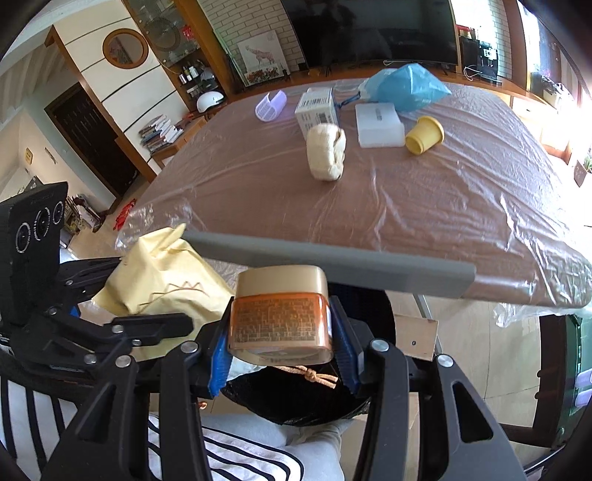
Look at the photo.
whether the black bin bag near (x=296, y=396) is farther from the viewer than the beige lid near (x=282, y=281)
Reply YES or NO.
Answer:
YES
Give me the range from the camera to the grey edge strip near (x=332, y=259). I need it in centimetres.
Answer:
14.9 centimetres
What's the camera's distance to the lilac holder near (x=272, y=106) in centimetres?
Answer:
33.0 centimetres
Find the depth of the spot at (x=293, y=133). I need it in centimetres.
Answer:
29.7 centimetres
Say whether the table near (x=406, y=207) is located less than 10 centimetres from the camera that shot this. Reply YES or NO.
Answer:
NO
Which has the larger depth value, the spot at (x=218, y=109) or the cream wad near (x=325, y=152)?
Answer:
The spot at (x=218, y=109)
